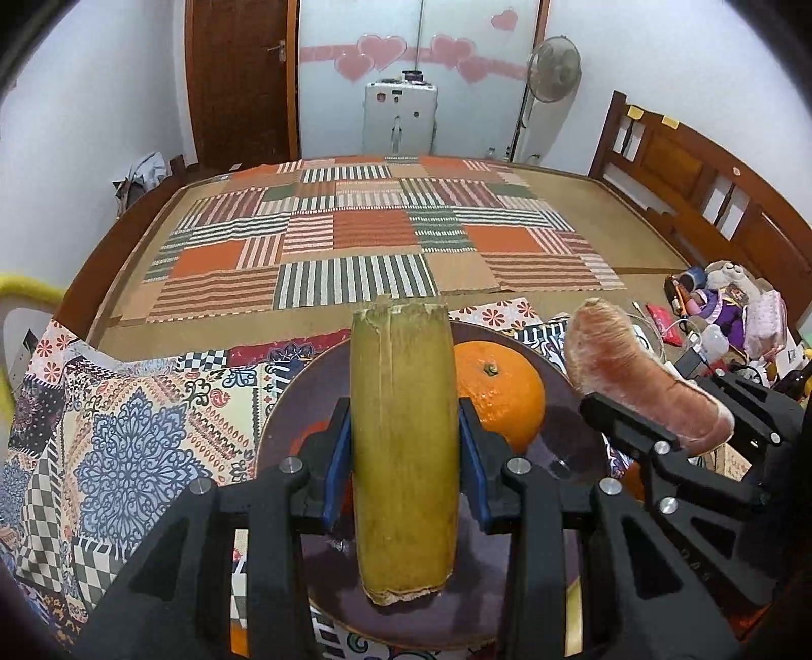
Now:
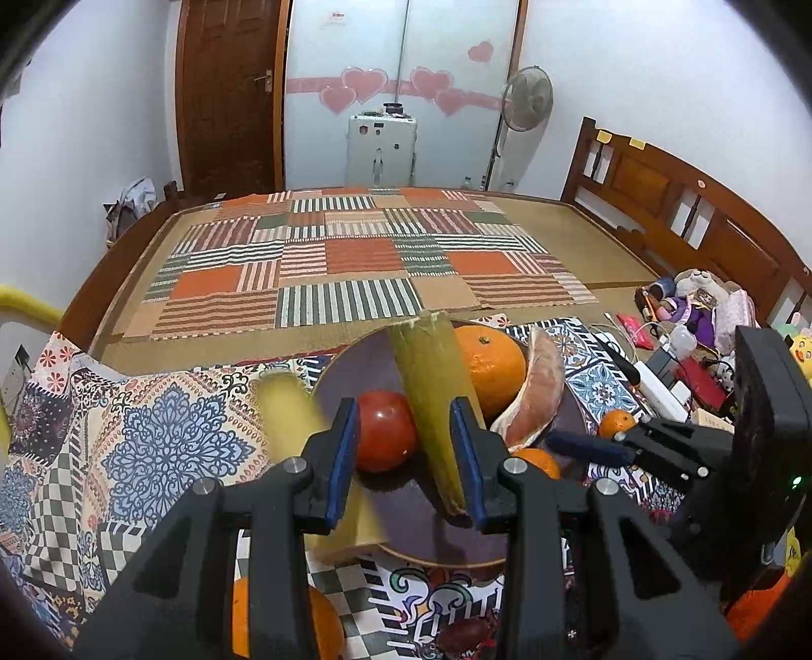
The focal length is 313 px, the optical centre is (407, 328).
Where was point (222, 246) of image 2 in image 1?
[225, 221]
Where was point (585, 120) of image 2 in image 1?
[615, 94]
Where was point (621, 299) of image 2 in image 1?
[650, 287]
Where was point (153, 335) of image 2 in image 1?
[149, 318]
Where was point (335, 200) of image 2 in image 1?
[348, 169]
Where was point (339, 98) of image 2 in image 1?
[355, 66]
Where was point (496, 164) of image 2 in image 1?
[521, 135]
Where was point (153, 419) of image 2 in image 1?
[118, 429]
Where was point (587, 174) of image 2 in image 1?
[617, 150]
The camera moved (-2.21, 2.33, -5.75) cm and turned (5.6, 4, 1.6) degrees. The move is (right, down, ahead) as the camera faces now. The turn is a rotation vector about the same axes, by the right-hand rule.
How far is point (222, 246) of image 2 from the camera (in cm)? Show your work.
In image 1: (225, 221)
Lens distortion: too large to triangulate
Estimated depth ~ 74.2 cm
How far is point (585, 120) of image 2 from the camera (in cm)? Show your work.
In image 1: (615, 94)
Lens distortion: too large to triangulate
Estimated depth ~ 115.2 cm
